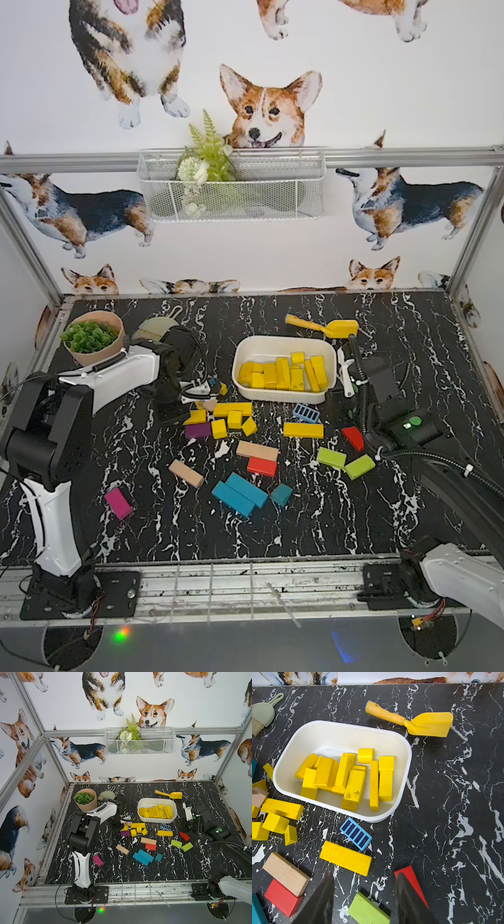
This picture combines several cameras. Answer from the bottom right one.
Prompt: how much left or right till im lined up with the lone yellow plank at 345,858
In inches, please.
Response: left 1.4

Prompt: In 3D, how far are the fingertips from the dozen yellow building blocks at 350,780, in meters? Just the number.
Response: 0.202

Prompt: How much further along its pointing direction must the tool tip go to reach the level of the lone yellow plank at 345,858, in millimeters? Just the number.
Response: 115

